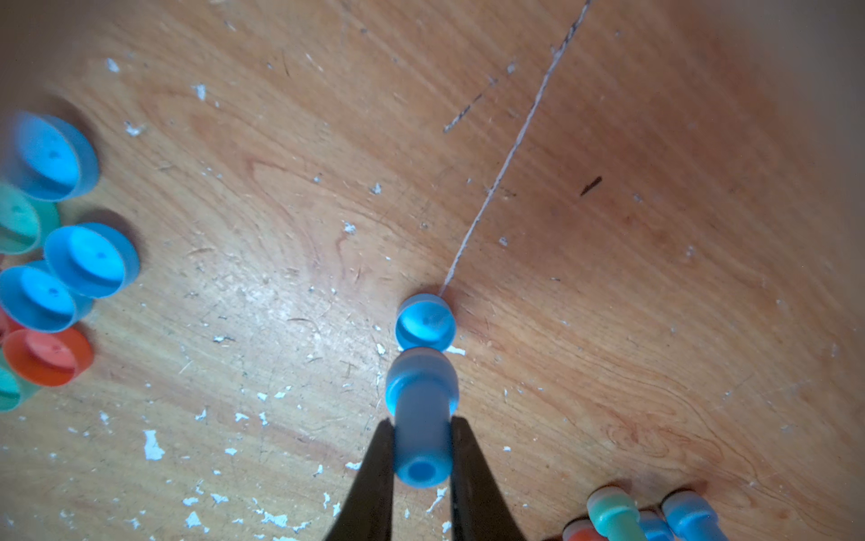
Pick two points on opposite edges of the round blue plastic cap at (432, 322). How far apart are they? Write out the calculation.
Real size ~ 2.5 cm
Edges: (396, 321), (455, 323)
Size in the image = sqrt((455 - 396)**2 + (323 - 321)**2) = 59 px
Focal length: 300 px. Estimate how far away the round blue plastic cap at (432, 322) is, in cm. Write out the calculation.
Distance = focal length * real size / size in the image = 300 * 2.5 / 59 = 12.7 cm
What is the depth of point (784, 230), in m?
0.132
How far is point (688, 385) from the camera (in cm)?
15.8
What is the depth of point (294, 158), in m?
0.112
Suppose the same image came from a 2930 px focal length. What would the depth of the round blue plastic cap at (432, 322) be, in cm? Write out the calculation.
Distance = focal length * real size / size in the image = 2930 * 2.5 / 59 = 124.2 cm
